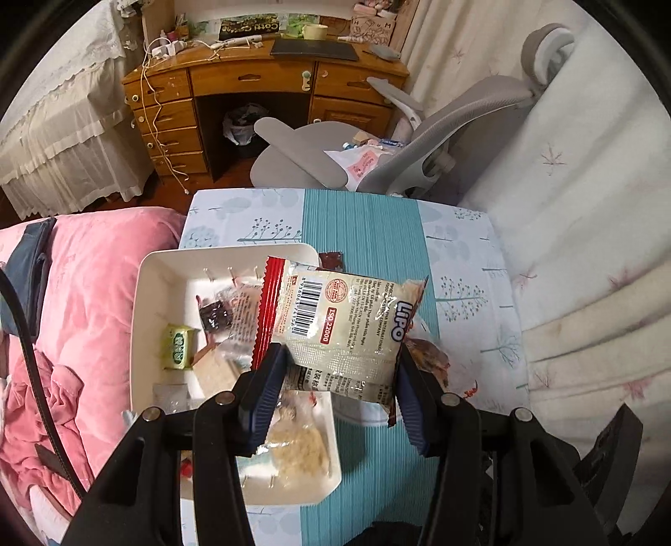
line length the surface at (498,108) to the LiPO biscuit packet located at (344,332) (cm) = 40.0
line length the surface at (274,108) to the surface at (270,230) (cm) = 127.9
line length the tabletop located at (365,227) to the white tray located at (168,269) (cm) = 34.0
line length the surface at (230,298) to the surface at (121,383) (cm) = 37.2
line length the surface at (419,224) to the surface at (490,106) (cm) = 27.5
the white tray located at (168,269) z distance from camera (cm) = 32.7
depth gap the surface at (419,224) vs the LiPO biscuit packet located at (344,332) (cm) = 37.1
